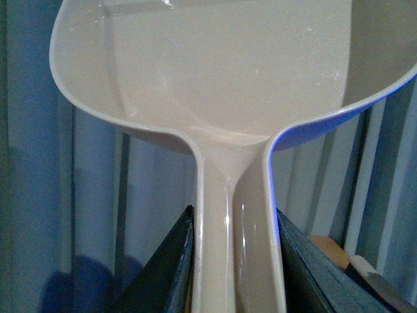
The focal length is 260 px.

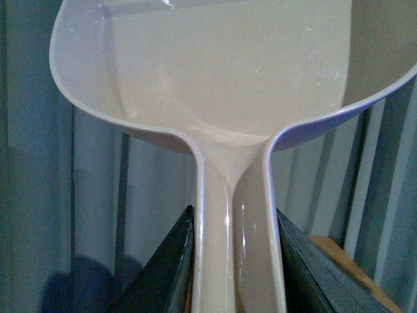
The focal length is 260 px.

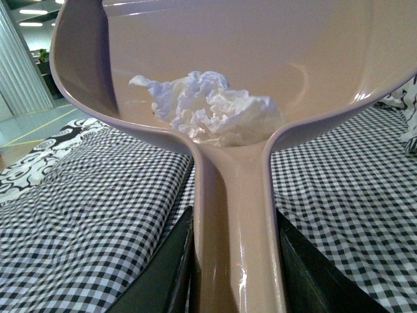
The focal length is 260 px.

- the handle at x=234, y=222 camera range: 3.7 inches.
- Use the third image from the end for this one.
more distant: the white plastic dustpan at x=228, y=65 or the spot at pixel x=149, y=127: The white plastic dustpan at x=228, y=65.
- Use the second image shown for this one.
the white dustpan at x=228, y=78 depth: 7.1 inches.
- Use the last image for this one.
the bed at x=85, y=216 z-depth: 23.8 inches.
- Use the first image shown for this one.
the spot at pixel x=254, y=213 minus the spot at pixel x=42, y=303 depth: -24.2 inches.
